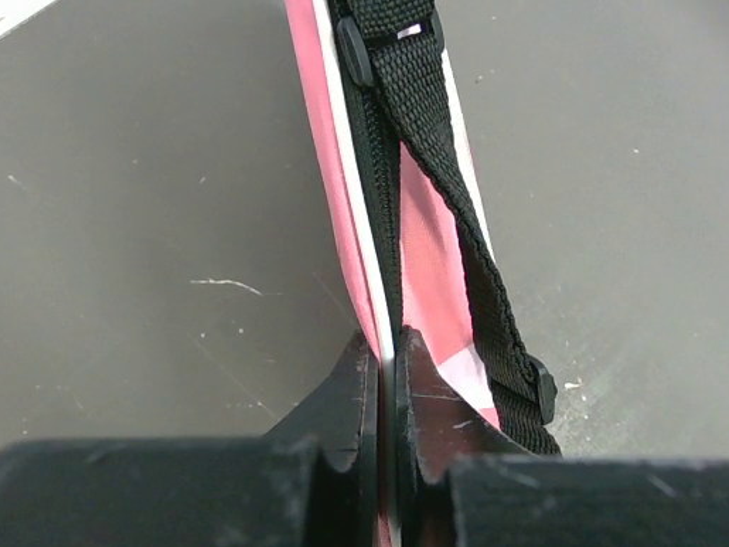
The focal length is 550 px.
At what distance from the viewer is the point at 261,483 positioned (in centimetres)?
3.3

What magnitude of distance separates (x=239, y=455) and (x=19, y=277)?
1.076 feet

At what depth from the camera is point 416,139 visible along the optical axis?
5.34 inches

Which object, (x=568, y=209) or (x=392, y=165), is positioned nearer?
(x=392, y=165)

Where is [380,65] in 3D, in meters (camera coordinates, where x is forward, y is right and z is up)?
(0.129, 0.004, 0.048)

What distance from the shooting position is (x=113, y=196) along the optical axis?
322 millimetres

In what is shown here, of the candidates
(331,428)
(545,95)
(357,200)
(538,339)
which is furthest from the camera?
(545,95)

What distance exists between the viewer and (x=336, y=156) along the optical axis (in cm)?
12.9

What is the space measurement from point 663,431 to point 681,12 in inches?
12.19

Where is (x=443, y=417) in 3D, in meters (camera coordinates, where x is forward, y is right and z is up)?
(0.088, 0.013, -0.023)

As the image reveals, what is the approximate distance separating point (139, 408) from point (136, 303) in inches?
2.26

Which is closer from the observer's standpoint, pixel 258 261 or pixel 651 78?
pixel 258 261

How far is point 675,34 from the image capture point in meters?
0.401

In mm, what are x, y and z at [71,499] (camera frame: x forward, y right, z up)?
(33, -17, -13)

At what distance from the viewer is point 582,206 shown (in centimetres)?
36.4

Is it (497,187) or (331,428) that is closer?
(331,428)

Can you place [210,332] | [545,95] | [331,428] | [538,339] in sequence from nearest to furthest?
1. [331,428]
2. [210,332]
3. [538,339]
4. [545,95]

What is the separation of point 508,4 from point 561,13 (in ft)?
0.131

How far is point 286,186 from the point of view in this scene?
33.8 cm

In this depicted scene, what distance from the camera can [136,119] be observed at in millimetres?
332

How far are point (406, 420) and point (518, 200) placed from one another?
295mm

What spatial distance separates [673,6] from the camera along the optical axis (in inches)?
15.97

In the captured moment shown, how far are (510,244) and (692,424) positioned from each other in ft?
0.546
